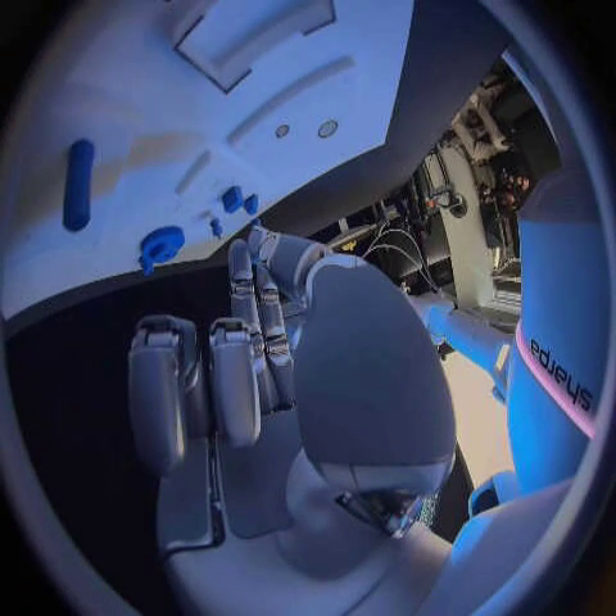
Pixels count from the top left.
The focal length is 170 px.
Prompt: What's farther from the viewpoint: point (304, 168) or point (340, 175)? Reply in plain English.
Response: Given point (304, 168) and point (340, 175), the farther one from the lens is point (340, 175).

Prompt: Verify: point (188, 190) has smaller depth from the camera than point (205, 155). (Y/N)
Response: N

Prompt: Distance of point (162, 195) from the lens (cm)? Reply in plain English.
Response: Seen from the camera, point (162, 195) lies at a depth of 11.7 centimeters.

